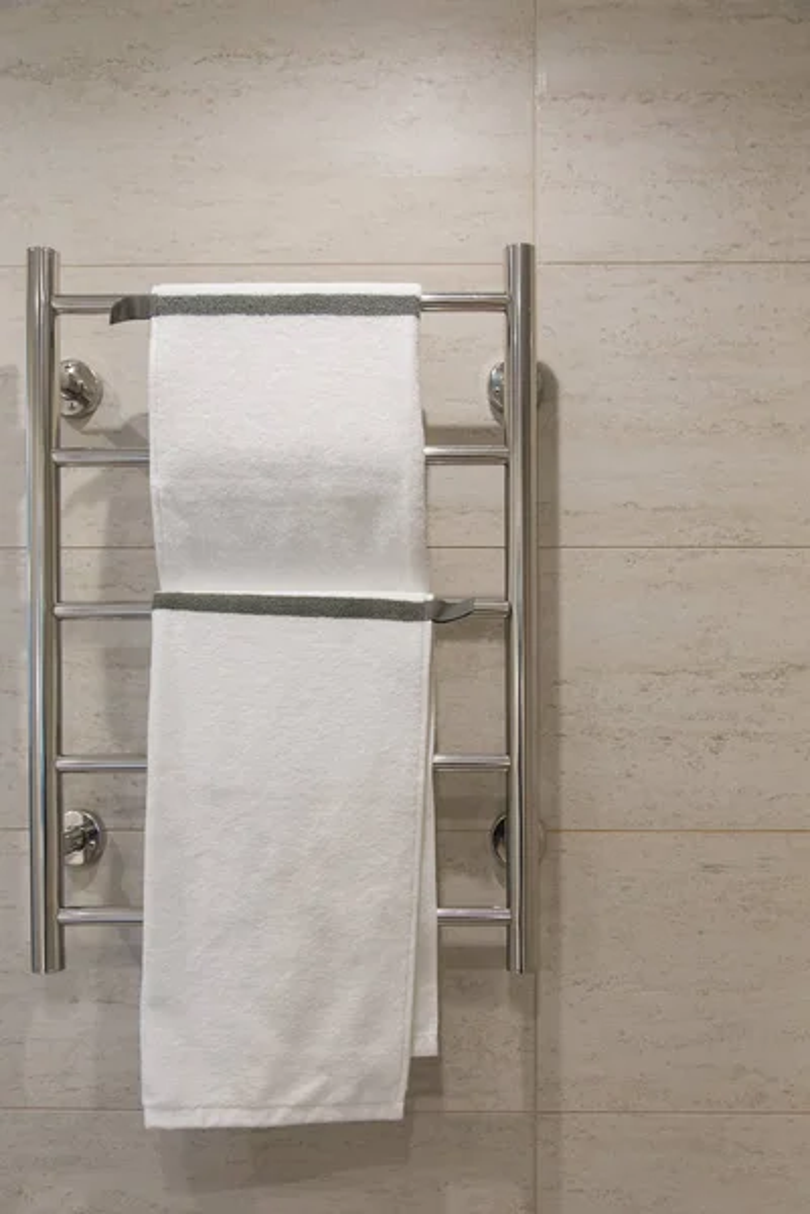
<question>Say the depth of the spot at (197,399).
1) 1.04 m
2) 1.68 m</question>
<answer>2</answer>
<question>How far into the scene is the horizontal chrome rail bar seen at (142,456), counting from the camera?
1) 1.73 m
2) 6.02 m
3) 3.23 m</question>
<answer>1</answer>
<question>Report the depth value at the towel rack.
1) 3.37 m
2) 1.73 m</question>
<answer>2</answer>
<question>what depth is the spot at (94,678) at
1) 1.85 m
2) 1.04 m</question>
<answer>1</answer>
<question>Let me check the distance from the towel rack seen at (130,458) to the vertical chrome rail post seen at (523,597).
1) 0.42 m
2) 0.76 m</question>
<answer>1</answer>
